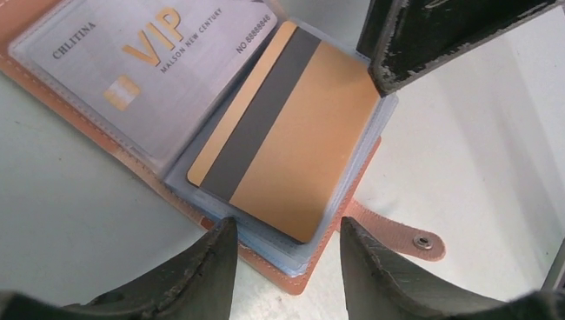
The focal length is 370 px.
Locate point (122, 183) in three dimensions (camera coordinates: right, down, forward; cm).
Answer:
(-5.9, 0.9, 14.0)

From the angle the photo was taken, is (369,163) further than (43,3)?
Yes

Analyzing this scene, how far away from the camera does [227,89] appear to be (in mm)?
161

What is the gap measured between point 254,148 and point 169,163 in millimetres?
34

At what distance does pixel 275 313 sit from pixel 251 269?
24mm

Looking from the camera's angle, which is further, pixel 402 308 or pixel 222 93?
pixel 222 93

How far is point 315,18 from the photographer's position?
21.1 cm

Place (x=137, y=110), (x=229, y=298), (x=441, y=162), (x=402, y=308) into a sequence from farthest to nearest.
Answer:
(x=441, y=162) → (x=137, y=110) → (x=229, y=298) → (x=402, y=308)

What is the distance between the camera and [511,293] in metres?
0.28

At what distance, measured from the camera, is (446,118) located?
0.877ft

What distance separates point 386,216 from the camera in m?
0.21

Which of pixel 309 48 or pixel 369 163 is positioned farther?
pixel 369 163

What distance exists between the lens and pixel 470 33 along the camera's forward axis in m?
0.15

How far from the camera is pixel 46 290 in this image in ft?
0.40

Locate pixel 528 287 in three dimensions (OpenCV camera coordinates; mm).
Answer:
(201, 104, 293)

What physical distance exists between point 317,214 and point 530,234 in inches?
10.29

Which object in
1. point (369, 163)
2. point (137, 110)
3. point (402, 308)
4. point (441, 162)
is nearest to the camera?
point (402, 308)

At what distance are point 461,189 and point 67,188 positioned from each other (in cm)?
24.4

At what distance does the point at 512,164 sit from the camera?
311 millimetres

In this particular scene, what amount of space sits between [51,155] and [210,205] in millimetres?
57

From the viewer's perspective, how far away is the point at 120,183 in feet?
0.46

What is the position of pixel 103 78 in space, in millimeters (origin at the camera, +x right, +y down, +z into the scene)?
(-63, -28, 134)

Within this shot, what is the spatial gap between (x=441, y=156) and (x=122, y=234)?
20.8cm
